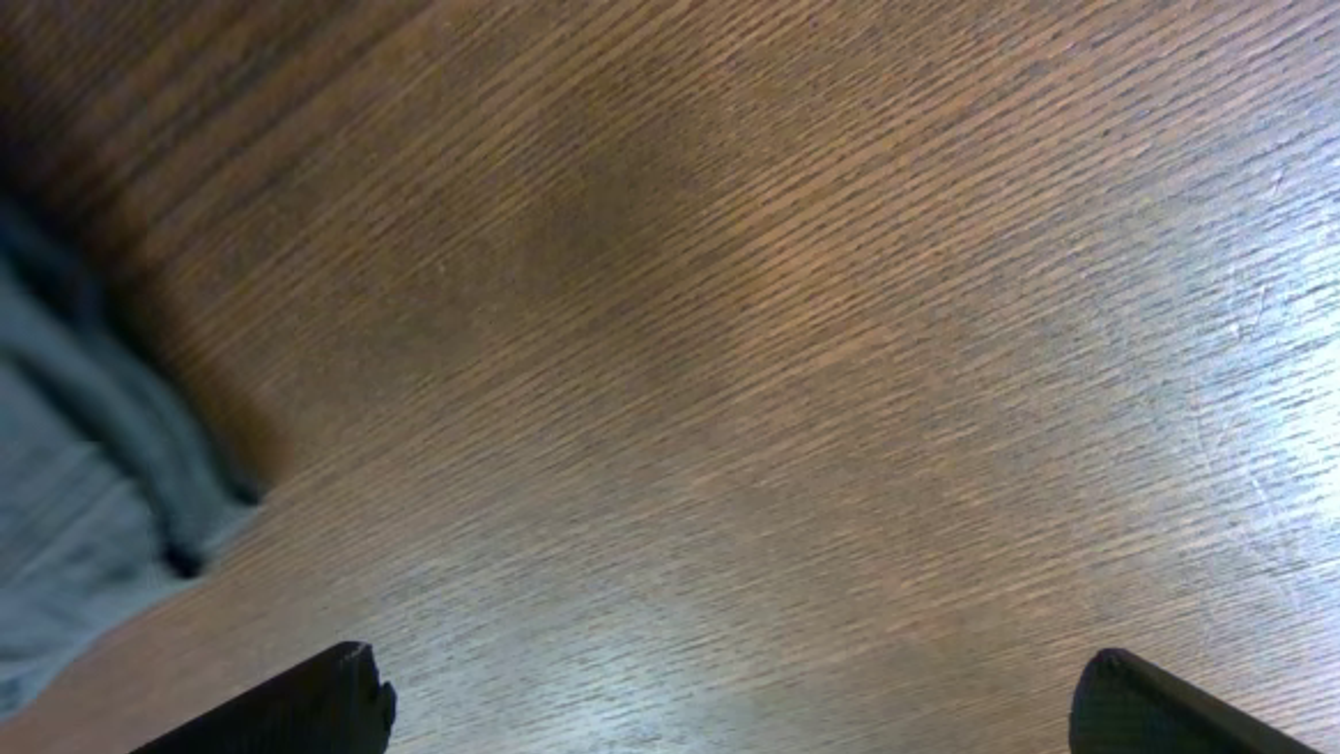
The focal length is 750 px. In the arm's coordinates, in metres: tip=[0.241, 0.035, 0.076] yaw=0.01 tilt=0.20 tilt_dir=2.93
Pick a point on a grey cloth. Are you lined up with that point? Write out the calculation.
Grey cloth: pixel (125, 497)
Spot straight below the gripper: (805, 418)
Error right in the image ≈ -0.193 m
Error up in the image ≈ -0.036 m
Image right, in the arm's axes = (cos(yaw), sin(yaw)) = (cos(0.01), sin(0.01)) = (1.000, 0.010)
Image up, in the arm's axes = (-sin(yaw), cos(yaw)) = (-0.010, 1.000)
Move = error right · image right + error up · image up = -0.193 · (1.000, 0.010) + (-0.036) · (-0.010, 1.000) = (-0.193, -0.038) m
Goal = tip + move = (0.241, 0.035) + (-0.193, -0.038) = (0.048, -0.003) m
Distance to move = √((-0.193)² + (-0.038)²) = 0.197 m
Lined up (within 0.02 m)? 0.197 ≥ 0.02, so no
